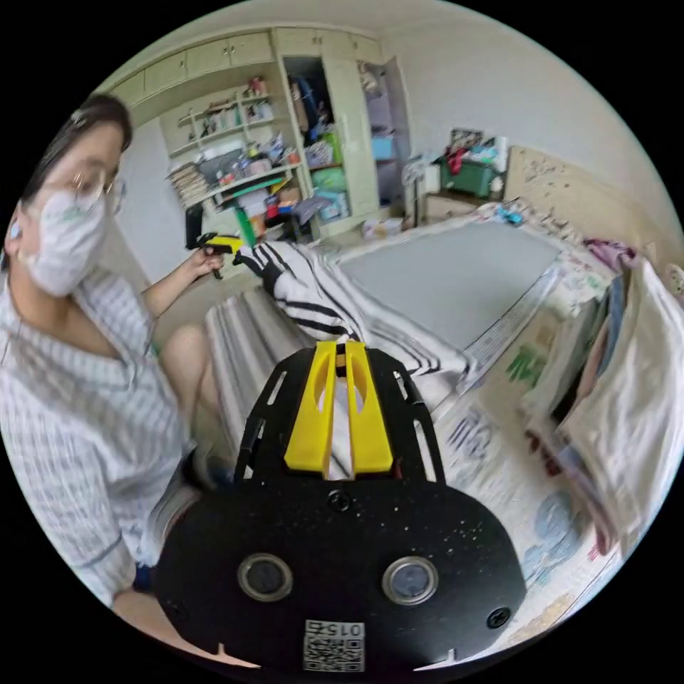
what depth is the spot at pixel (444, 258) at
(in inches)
approximately 25.5 in
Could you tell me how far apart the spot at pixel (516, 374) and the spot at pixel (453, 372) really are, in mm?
approximately 152 mm
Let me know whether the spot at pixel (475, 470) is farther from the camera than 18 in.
no
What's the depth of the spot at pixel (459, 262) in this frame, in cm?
approximately 62.0 cm
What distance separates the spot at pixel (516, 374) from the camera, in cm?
approximately 32.1 cm
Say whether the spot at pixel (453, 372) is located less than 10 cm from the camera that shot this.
no
